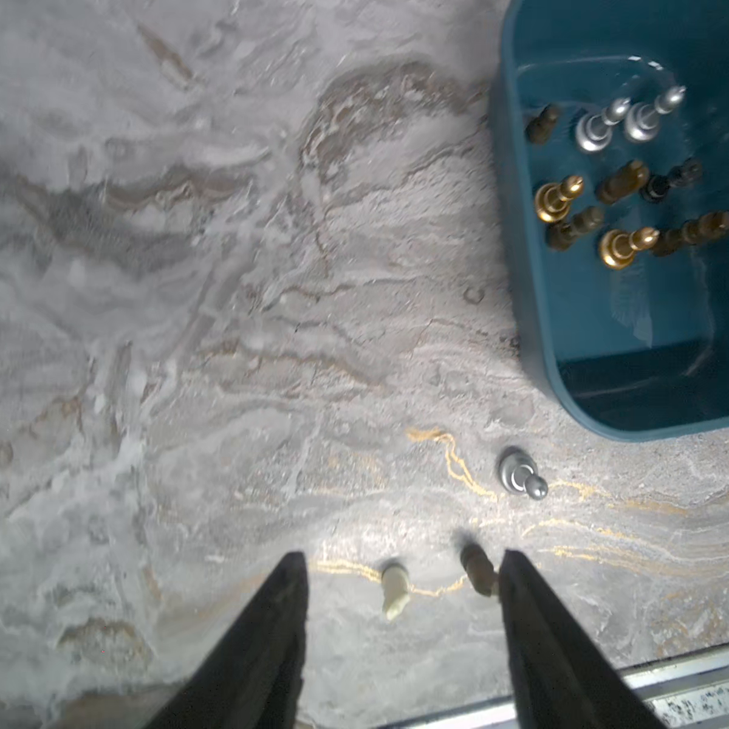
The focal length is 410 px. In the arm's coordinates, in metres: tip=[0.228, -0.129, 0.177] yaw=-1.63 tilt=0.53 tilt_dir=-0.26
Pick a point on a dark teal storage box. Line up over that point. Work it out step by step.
Dark teal storage box: at (677, 345)
Where the gripper would land: (376, 443)
Error right in the picture ≈ 0.207 m
Error up in the picture ≈ 0.060 m
Picture right, in the arm's axes = (cos(yaw), sin(yaw)) = (cos(-1.63), sin(-1.63)) = (-0.059, -0.998)
Picture up, in the arm's axes = (-sin(yaw), cos(yaw)) = (0.998, -0.059)
Move = error right × picture right + error up × picture up = 0.207 × (-0.059, -0.998) + 0.060 × (0.998, -0.059) = (0.048, -0.210) m
Target = tip + move = (0.228, -0.129) + (0.048, -0.210) = (0.276, -0.339) m
Distance to move = √(0.048² + (-0.210)²) = 0.215 m
Lined up already (within 0.02 m)? 0.215 ≥ 0.02, so no
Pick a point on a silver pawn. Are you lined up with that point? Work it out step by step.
Silver pawn: at (644, 115)
Where the gripper would land: (376, 443)
Error right in the picture ≈ 0.175 m
Error up in the picture ≈ 0.202 m
Picture right, in the arm's axes = (cos(yaw), sin(yaw)) = (cos(-1.63), sin(-1.63)) = (-0.059, -0.998)
Picture up, in the arm's axes = (-sin(yaw), cos(yaw)) = (0.998, -0.059)
Move = error right × picture right + error up × picture up = 0.175 × (-0.059, -0.998) + 0.202 × (0.998, -0.059) = (0.191, -0.187) m
Target = tip + move = (0.228, -0.129) + (0.191, -0.187) = (0.419, -0.316) m
Distance to move = √(0.191² + (-0.187)²) = 0.267 m
Lined up (within 0.02 m)? 0.267 ≥ 0.02, so no
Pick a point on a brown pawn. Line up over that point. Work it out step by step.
Brown pawn: at (567, 231)
Where the gripper would land: (376, 443)
Error right in the picture ≈ 0.116 m
Error up in the picture ≈ 0.124 m
Picture right, in the arm's axes = (cos(yaw), sin(yaw)) = (cos(-1.63), sin(-1.63)) = (-0.059, -0.998)
Picture up, in the arm's axes = (-sin(yaw), cos(yaw)) = (0.998, -0.059)
Move = error right × picture right + error up × picture up = 0.116 × (-0.059, -0.998) + 0.124 × (0.998, -0.059) = (0.117, -0.123) m
Target = tip + move = (0.228, -0.129) + (0.117, -0.123) = (0.345, -0.252) m
Distance to move = √(0.117² + (-0.123)²) = 0.170 m
Lined up already (within 0.02 m)? 0.170 ≥ 0.02, so no
